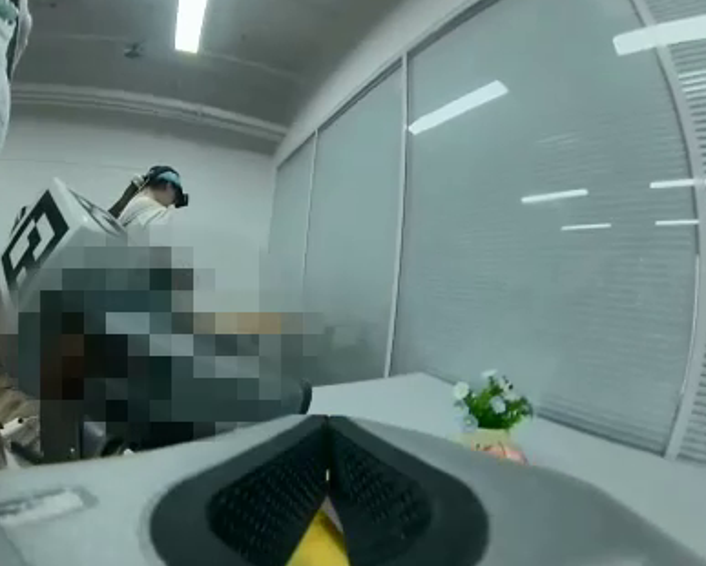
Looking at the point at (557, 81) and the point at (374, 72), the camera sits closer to the point at (557, 81).
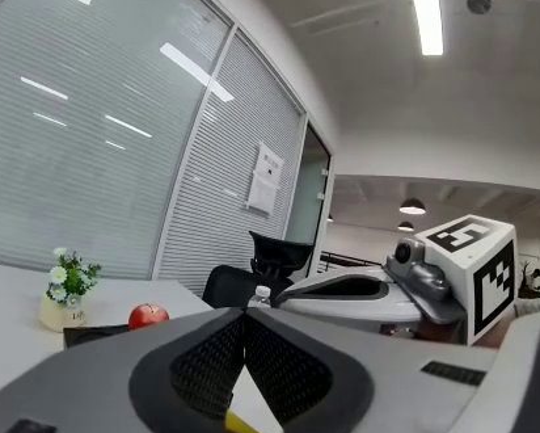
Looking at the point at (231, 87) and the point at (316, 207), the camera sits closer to the point at (231, 87).
